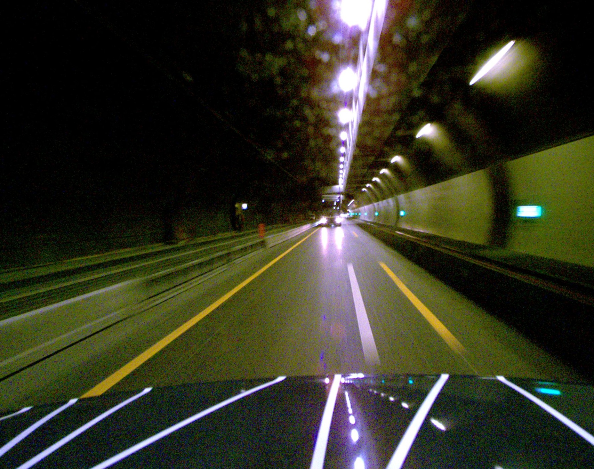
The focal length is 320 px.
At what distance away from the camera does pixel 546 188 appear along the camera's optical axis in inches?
315

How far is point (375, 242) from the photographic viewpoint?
17764 millimetres

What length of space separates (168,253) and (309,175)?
37681mm

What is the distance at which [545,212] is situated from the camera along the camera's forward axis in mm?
8159

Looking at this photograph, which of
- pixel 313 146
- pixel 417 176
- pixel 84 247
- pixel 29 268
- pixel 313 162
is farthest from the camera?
pixel 313 162

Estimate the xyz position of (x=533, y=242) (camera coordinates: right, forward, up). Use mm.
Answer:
(7082, 8612, -239)

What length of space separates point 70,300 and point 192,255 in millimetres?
7781

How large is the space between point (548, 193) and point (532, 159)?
1090 mm

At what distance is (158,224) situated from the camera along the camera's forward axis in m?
20.3

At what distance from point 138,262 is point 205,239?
1128 centimetres

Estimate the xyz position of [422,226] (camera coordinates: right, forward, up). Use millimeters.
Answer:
(8808, 20988, 551)

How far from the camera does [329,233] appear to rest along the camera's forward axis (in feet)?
84.8

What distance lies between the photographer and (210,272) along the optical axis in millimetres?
10223

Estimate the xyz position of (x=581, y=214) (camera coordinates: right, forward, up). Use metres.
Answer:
(6.93, 6.82, 0.47)

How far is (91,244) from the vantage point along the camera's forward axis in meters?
15.2

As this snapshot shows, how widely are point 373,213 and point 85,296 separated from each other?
5030 cm

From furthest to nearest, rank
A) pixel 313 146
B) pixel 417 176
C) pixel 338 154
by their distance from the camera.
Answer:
pixel 338 154
pixel 313 146
pixel 417 176

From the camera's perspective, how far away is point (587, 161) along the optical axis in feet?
20.9

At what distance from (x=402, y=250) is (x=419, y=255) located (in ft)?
5.73

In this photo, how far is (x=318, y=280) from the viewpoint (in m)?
8.10

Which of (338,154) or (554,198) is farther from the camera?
(338,154)

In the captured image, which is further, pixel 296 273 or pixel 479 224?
pixel 479 224

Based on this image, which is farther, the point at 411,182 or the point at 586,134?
the point at 411,182
